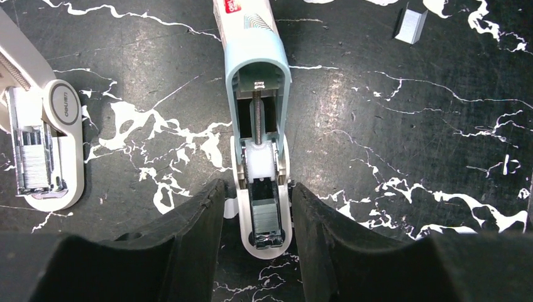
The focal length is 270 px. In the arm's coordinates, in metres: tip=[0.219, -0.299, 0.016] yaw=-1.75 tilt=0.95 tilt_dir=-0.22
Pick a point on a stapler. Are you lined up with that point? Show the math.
Stapler: pixel (39, 99)
Spot straight below the gripper: (257, 185)
Gap right in the image ≈ -0.105 m
Gap up in the image ≈ 0.042 m
Image right, in the arm's axes = (cos(yaw), sin(yaw)) = (cos(-1.75), sin(-1.75)) = (-0.178, -0.984)
Image up, in the arm's axes = (-sin(yaw), cos(yaw)) = (0.984, -0.178)
Move = gap right * image right + gap up * image up = -0.105 * (-0.178, -0.984) + 0.042 * (0.984, -0.178) = (0.060, 0.096) m
Target = tip + move = (0.219, -0.299) + (0.060, 0.096) = (0.279, -0.203) m
Length of the move = sqrt(0.060^2 + 0.096^2) = 0.113 m
Lined up (within 0.02 m)? 0.113 >= 0.02, so no
